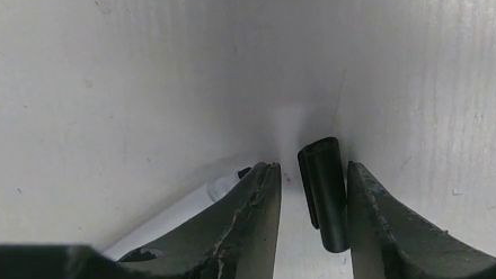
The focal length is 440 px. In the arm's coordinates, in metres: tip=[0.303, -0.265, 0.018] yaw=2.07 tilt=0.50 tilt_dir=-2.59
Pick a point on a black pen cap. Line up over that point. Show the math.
Black pen cap: pixel (324, 195)
Where the gripper would land: (311, 172)
Gap right in the image ≈ 0.005 m
Gap up in the image ≈ -0.006 m
Image right, in the arm's axes = (cos(yaw), sin(yaw)) = (cos(2.07), sin(2.07)) = (-0.479, 0.878)
Image up, in the arm's axes = (-sin(yaw), cos(yaw)) = (-0.878, -0.479)
Move = gap right × image right + gap up × image up = 0.005 × (-0.479, 0.878) + (-0.006) × (-0.878, -0.479) = (0.003, 0.007) m
New position = tip + move = (0.303, -0.265) + (0.003, 0.007) = (0.306, -0.258) m
Length of the move = √(0.003² + 0.007²) = 0.008 m
Lined up before the move (within 0.02 m)? 0.008 < 0.02, so yes
